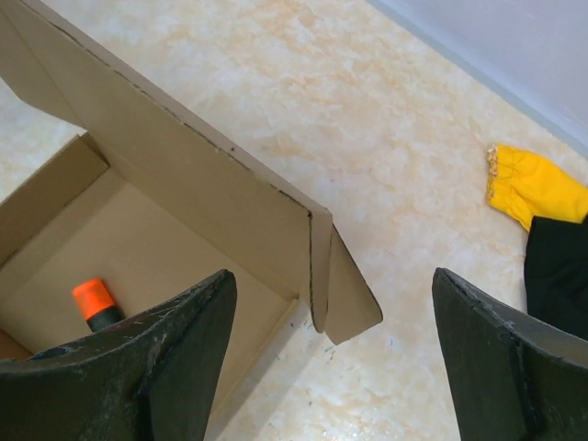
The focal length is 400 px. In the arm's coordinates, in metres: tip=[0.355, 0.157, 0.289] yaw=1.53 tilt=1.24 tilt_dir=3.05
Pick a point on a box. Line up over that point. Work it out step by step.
Box: pixel (151, 209)
Going straight down, the gripper lands at: (298, 339)
Offset right in the picture: about -0.161 m
Offset up in the picture: about 0.130 m
Picture right, in the arm's axes = (cos(yaw), sin(yaw)) = (cos(1.53), sin(1.53)) = (0.041, 0.999)
Picture up, in the arm's axes = (-sin(yaw), cos(yaw)) = (-0.999, 0.041)
Move = offset right * picture right + offset up * picture up = -0.161 * (0.041, 0.999) + 0.130 * (-0.999, 0.041) = (-0.136, -0.156) m
New position = tip + move = (0.355, 0.157) + (-0.136, -0.156) = (0.219, 0.001) m
Distance to move = sqrt((-0.136)^2 + (-0.156)^2) = 0.207 m
Lined up already (within 0.02 m)? 0.207 >= 0.02, so no
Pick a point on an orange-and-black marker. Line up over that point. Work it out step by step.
Orange-and-black marker: pixel (102, 314)
Going straight down, the gripper lands at: (298, 339)
Offset right in the picture: about -0.183 m
Offset up in the picture: about 0.017 m
Picture right, in the arm's axes = (cos(yaw), sin(yaw)) = (cos(1.53), sin(1.53)) = (0.041, 0.999)
Picture up, in the arm's axes = (-sin(yaw), cos(yaw)) = (-0.999, 0.041)
Move = offset right * picture right + offset up * picture up = -0.183 * (0.041, 0.999) + 0.017 * (-0.999, 0.041) = (-0.024, -0.182) m
New position = tip + move = (0.355, 0.157) + (-0.024, -0.182) = (0.331, -0.025) m
Distance to move = sqrt((-0.024)^2 + (-0.182)^2) = 0.184 m
Lined up already (within 0.02 m)? 0.184 >= 0.02, so no
